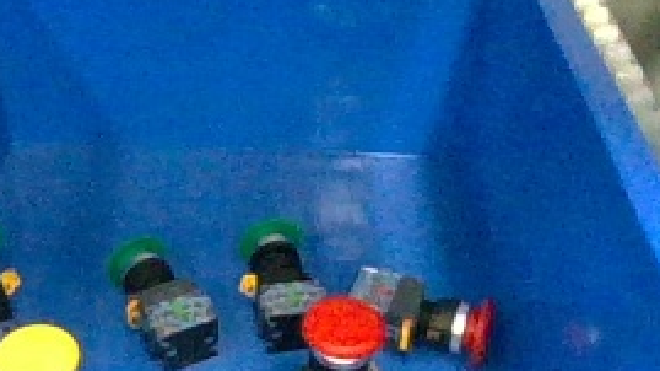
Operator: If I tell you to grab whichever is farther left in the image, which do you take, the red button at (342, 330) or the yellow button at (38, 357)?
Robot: the yellow button
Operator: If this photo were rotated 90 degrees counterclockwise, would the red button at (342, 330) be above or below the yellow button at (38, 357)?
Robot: above
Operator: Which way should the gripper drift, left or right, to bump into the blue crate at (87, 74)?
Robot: left
